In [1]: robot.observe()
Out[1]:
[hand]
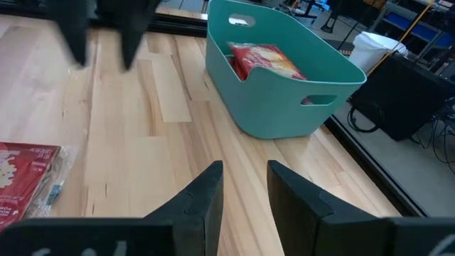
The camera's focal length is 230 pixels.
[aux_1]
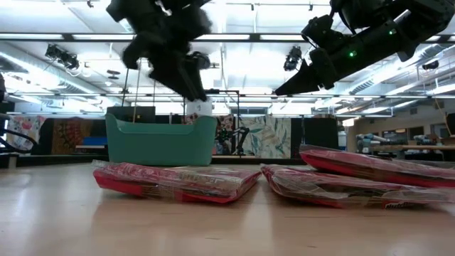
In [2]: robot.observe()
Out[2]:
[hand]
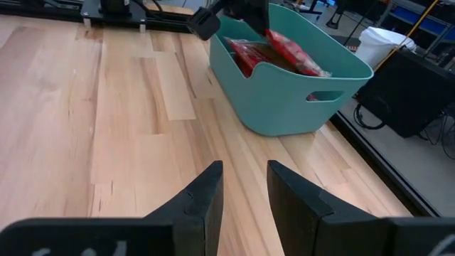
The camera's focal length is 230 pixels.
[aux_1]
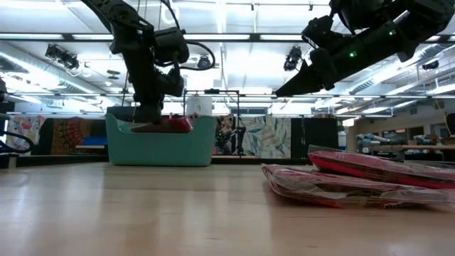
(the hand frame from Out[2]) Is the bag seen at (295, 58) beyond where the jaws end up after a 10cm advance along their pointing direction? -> Yep.
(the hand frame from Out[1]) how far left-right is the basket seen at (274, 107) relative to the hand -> Just about 5.2cm right.
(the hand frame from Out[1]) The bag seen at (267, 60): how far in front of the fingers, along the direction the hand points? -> 32.1cm.
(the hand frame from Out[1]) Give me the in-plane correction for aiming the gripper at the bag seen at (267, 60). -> 6.0cm right and 2.6cm up.
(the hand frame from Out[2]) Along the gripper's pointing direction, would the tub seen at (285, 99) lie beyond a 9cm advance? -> Yep.
